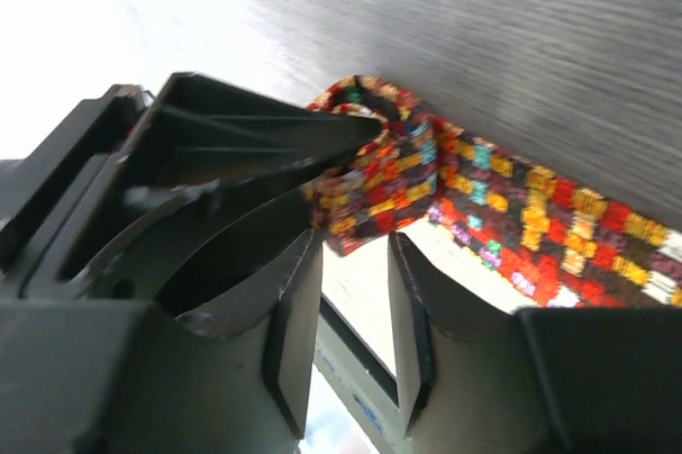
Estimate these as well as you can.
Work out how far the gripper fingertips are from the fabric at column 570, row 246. Something like 2.7 in.
